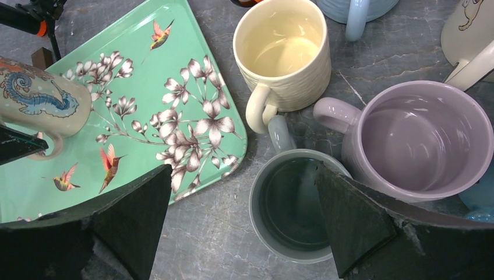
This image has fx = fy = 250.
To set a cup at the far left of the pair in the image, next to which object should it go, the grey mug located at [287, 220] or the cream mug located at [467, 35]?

the grey mug

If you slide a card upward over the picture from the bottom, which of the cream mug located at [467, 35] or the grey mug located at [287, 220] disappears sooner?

the grey mug

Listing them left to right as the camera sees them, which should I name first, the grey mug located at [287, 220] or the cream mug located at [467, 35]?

the grey mug

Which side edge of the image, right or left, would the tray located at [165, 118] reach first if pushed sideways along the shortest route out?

left

